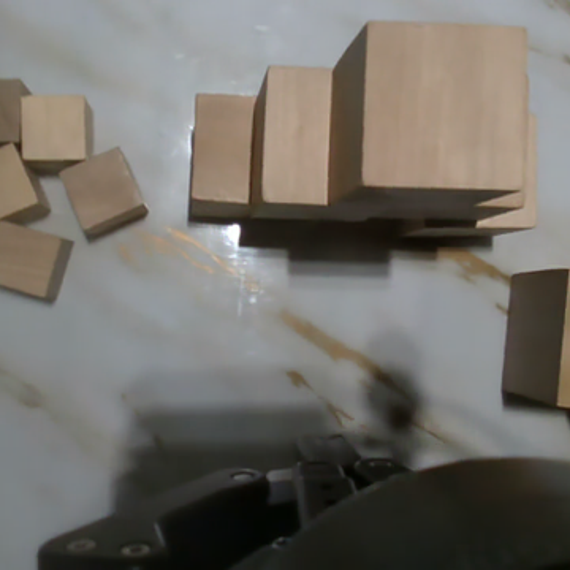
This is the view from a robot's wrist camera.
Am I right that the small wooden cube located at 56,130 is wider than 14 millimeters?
Yes.

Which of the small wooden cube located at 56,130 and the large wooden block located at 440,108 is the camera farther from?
small wooden cube

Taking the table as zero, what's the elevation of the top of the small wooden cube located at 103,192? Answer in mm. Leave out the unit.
30

